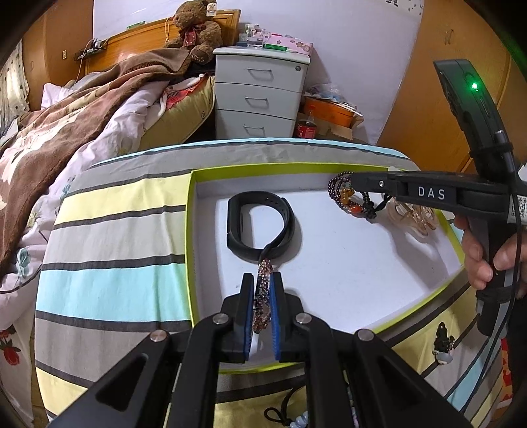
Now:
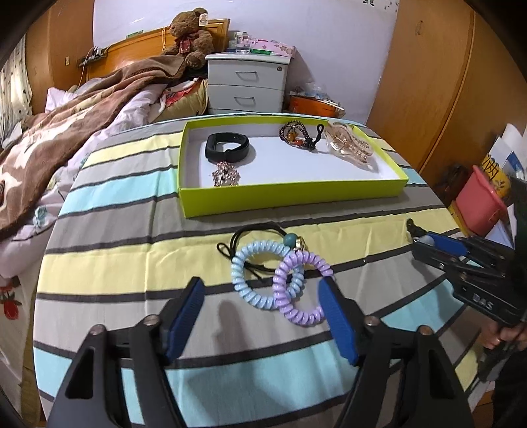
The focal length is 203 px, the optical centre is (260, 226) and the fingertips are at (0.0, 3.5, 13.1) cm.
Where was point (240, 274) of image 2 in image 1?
out of view
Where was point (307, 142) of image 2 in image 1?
[367, 209]
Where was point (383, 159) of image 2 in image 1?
[445, 232]
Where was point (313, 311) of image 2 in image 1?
out of view
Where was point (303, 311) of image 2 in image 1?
out of view
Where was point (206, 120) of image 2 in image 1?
[224, 170]
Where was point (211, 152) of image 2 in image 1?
[240, 247]
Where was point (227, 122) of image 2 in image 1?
[255, 172]
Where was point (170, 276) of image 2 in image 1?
out of view
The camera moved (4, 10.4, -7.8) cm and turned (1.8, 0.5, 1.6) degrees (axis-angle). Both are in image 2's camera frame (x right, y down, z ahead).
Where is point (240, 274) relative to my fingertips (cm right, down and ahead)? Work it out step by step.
In image 1: out of view, so can't triangulate
Depth ≈ 14.2 cm
Right of the camera = (x - centre x) * depth / focal length = (240 - 260) * 14.2 / 203 = -1.4 cm
Down from the camera = (y - centre y) * depth / focal length = (274 - 226) * 14.2 / 203 = 3.4 cm
From the fingertips = (right, down, depth) - fingertips = (-1.4, 3.4, 14.2) - (0.0, 3.5, 13.1) = (-1.4, -0.1, 1.1) cm
Would closing now pinch that exact spot? maybe
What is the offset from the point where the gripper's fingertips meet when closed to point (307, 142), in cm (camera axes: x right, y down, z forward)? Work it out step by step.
In image 1: (367, 209)
Lens distortion: too large to triangulate
Depth ≈ 26.2 cm
Right of the camera ≈ 6.7 cm
Down from the camera ≈ -11.8 cm
From the fingertips = (right, down, depth) - fingertips = (6.7, -11.8, 26.2) - (0.0, 3.5, 13.1) = (6.7, -15.3, 13.1) cm
Would closing now pinch that exact spot? no
